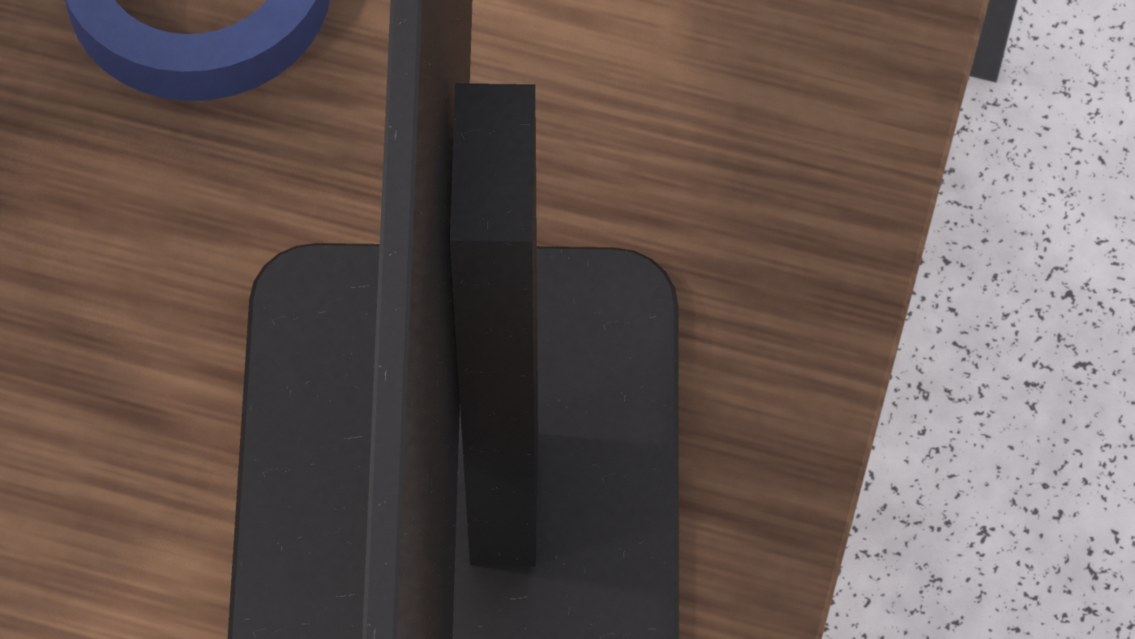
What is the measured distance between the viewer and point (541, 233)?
1.283 meters

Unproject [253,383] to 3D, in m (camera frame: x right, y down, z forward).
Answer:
(-0.123, 0.025, 1.242)

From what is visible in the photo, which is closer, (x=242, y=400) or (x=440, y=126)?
(x=440, y=126)

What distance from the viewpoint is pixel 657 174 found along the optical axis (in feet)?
4.248

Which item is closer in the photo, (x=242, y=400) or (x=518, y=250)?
(x=518, y=250)

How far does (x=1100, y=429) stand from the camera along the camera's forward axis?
206.0cm

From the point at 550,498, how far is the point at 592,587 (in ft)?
0.130

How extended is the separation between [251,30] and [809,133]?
0.759 feet

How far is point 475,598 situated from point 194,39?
264 millimetres

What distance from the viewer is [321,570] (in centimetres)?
120.9

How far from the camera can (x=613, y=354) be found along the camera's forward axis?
124.9 centimetres

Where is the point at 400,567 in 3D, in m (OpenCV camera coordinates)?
(-0.039, 0.057, 0.737)

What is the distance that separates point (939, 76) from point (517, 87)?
0.368 metres

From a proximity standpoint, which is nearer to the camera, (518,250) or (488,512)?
(518,250)

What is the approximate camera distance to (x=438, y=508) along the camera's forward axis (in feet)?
3.105

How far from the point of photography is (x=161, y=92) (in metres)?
1.305

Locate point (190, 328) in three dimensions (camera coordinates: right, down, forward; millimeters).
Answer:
(-150, 3, 1264)

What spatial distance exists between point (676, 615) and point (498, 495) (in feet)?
0.325

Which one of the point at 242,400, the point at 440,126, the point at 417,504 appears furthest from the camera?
the point at 242,400

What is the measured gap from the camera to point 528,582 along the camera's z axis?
1.207m

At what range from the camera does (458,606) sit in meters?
1.203

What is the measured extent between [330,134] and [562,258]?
0.114m

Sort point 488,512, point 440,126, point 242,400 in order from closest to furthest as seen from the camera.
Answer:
point 440,126 < point 488,512 < point 242,400
